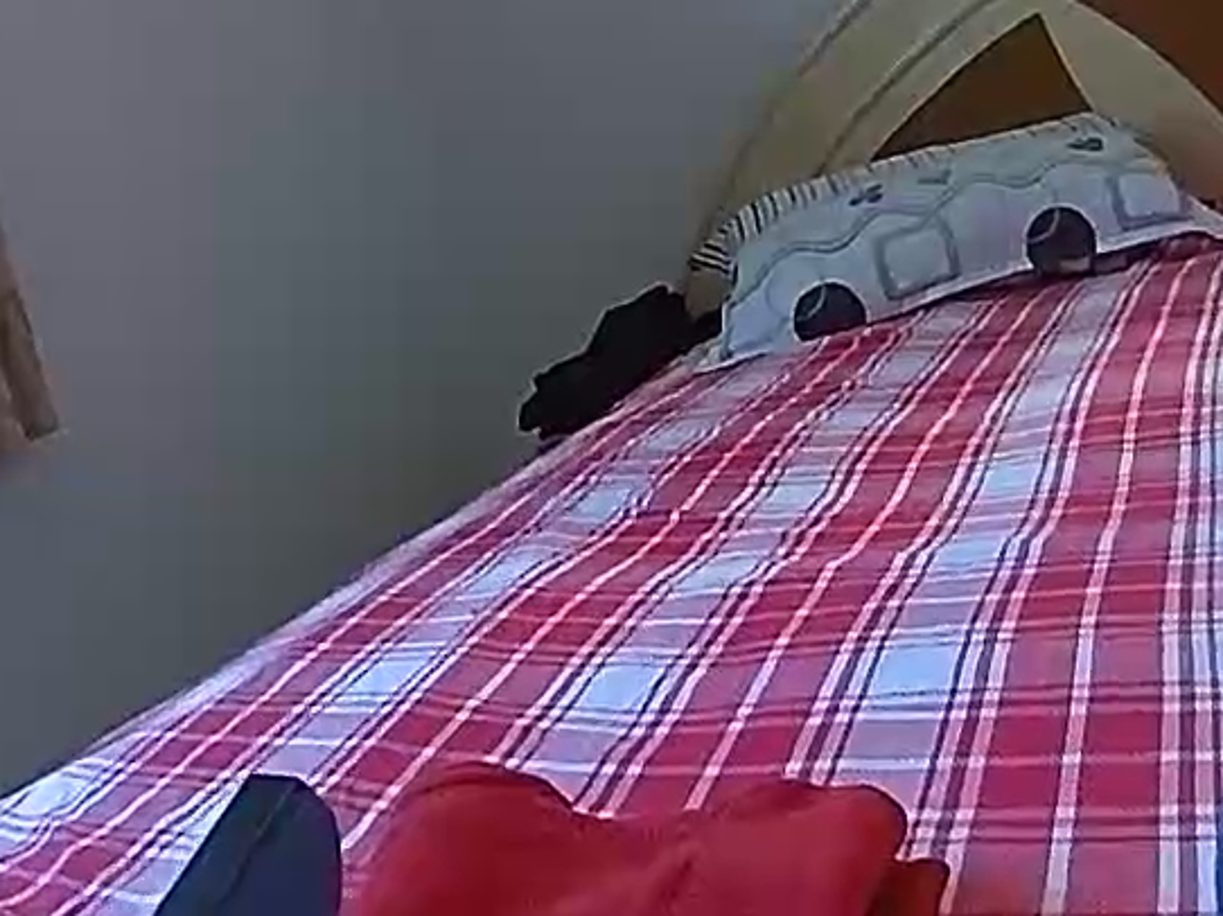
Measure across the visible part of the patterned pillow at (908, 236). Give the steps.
Physical span ≈ 54.5 cm
Endpoints: (717, 283), (1171, 173)
Apparent span = √((1171 - 717)² + (283 - 173)²) = 467 px
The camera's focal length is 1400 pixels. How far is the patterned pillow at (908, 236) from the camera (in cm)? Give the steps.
Depth = focal length × physical span / apparent span = 1400 × 54.5 / 467 = 163.4 cm
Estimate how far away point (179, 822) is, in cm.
66.5
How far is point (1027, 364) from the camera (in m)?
1.233
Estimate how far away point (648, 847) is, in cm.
48.9
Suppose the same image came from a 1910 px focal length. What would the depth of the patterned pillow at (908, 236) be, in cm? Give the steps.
Depth = focal length × physical span / apparent span = 1910 × 54.5 / 467 = 222.9 cm
